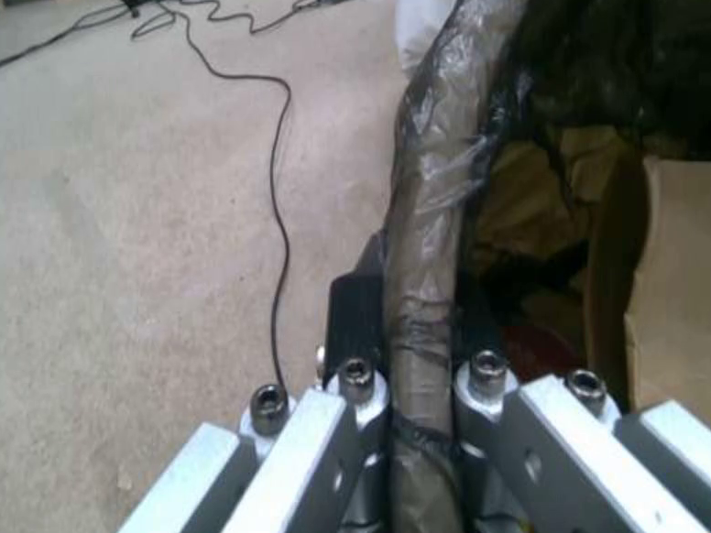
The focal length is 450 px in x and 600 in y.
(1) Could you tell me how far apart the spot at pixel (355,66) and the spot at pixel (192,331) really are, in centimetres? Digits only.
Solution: 74.0
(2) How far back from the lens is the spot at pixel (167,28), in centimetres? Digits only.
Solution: 150.2
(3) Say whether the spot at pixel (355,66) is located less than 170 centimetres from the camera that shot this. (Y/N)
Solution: Y
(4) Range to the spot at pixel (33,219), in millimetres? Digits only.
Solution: 893
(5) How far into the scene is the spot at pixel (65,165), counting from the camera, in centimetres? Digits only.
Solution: 101.4
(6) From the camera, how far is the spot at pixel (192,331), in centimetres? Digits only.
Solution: 67.2
